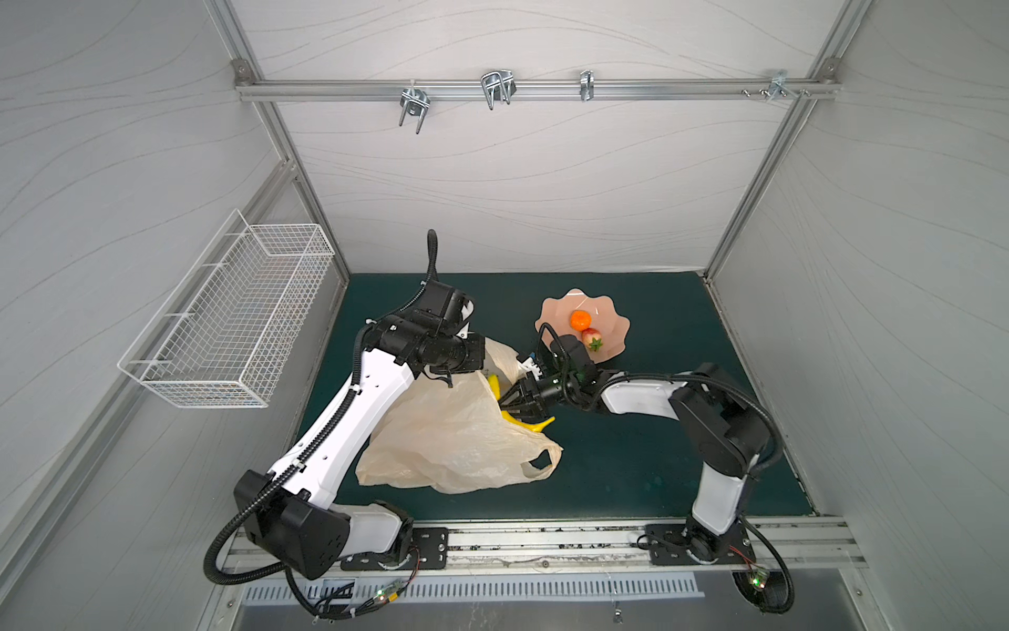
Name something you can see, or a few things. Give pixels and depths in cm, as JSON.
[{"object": "white wire basket", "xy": [242, 309], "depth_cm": 73.6}]
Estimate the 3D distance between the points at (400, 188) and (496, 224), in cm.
27.8
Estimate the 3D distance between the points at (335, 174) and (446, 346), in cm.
67.6
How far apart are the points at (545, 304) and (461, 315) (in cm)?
51.3
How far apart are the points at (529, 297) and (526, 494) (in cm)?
50.4
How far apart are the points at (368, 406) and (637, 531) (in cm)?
63.8
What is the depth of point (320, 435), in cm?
42.0
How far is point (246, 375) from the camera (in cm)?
55.5
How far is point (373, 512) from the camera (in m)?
0.598
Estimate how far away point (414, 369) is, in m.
0.510
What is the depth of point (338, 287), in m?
1.241
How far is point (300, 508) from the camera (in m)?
0.381
